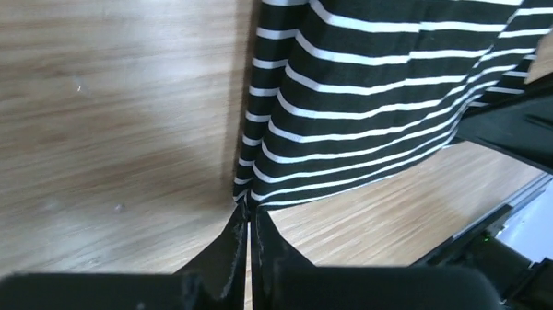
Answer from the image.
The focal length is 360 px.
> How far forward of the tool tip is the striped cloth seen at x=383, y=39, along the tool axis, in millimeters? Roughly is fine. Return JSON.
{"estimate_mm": 31}
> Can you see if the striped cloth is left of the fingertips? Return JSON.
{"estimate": false}
